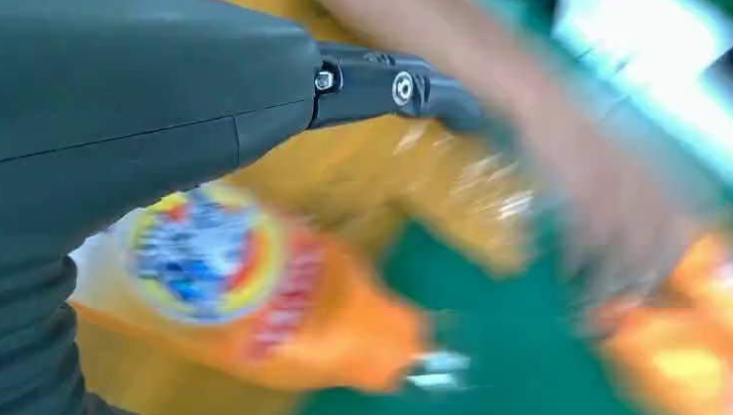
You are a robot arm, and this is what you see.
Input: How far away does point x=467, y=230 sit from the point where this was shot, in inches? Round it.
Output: 13
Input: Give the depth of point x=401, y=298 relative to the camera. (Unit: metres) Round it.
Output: 0.29
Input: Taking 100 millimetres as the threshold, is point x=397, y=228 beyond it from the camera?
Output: yes
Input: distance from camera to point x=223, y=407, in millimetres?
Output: 217
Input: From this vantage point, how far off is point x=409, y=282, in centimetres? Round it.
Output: 30
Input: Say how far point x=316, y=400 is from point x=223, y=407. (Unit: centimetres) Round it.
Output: 5
